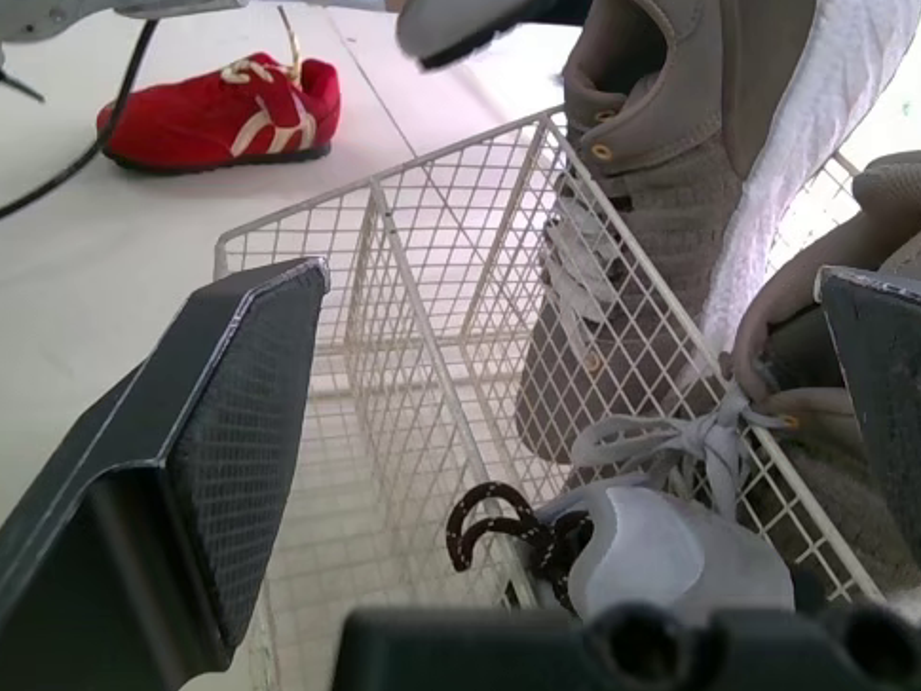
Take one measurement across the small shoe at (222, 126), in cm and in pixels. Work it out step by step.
Real span ~ 6.4 cm
Opposite edges: (217, 71), (227, 166)
Span in the image = sqrt((227 - 217)**2 + (166 - 71)**2) = 96 px
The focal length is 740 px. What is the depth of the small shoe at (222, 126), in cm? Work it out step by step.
Distance from the camera = focal length * real span / span in the image = 740 * 6.4 / 96 = 49.3 cm
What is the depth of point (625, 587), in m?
0.160
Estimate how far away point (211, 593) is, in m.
0.065
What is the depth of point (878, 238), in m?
0.167
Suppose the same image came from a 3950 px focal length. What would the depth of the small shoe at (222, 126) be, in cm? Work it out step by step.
Distance from the camera = focal length * real span / span in the image = 3950 * 6.4 / 96 = 263.3 cm
